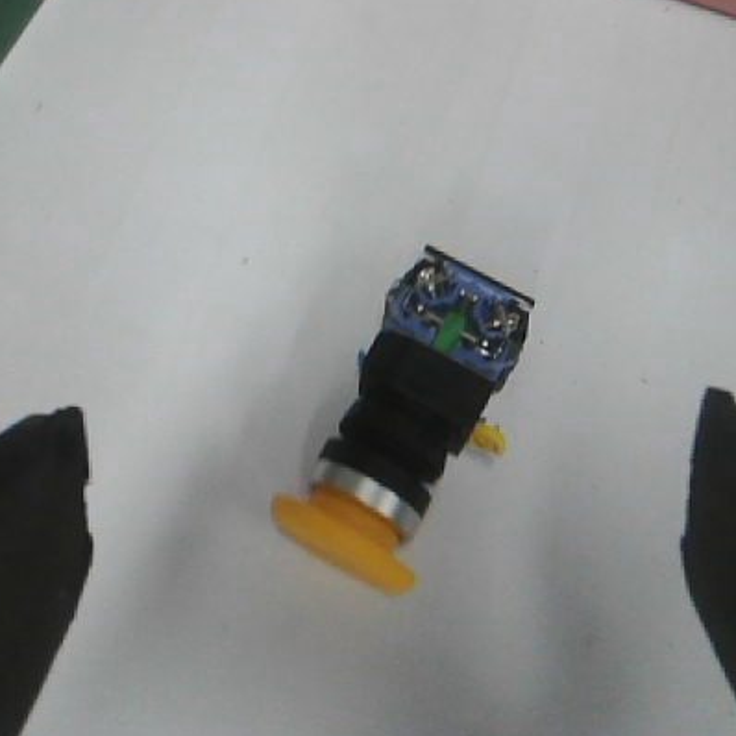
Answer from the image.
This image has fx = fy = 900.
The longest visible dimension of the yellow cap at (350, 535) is 0.036 m.
